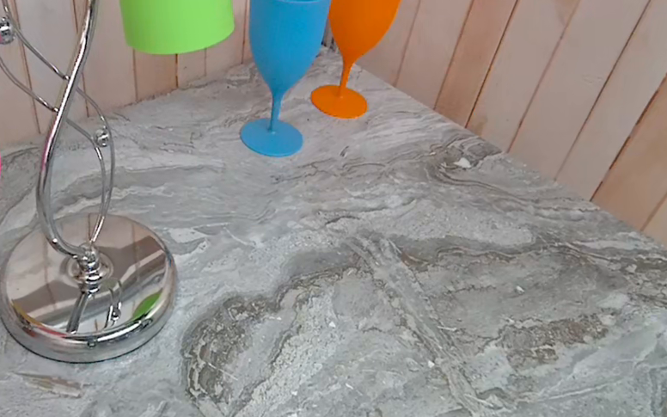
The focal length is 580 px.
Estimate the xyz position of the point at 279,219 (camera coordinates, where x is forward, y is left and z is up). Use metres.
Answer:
(0.585, 0.059, -0.013)

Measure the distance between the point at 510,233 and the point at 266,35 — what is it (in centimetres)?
32.1

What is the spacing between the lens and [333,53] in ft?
2.905

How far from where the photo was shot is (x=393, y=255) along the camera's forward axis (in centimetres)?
58.3

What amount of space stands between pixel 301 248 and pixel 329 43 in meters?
0.440

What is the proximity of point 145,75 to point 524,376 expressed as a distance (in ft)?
1.783

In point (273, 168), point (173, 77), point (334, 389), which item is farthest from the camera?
point (173, 77)

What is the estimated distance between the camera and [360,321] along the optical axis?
20.06 inches

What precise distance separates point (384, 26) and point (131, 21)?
0.370m

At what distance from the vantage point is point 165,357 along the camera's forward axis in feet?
1.426

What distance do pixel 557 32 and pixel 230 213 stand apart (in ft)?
1.508

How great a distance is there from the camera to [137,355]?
43.0 centimetres

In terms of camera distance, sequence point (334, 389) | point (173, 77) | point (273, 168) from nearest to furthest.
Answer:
point (334, 389), point (273, 168), point (173, 77)

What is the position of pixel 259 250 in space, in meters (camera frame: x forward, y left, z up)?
(0.547, 0.075, -0.040)

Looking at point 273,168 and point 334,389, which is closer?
point 334,389

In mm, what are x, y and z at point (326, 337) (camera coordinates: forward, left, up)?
(488, 10, -104)

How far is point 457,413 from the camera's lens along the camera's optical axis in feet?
1.516

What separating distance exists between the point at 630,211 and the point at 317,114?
0.403 m

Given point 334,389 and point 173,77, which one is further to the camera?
point 173,77

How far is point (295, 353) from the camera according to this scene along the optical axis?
1.529 ft

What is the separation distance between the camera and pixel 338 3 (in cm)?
68.8

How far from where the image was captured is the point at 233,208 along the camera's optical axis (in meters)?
0.584

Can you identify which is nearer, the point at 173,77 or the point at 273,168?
the point at 273,168
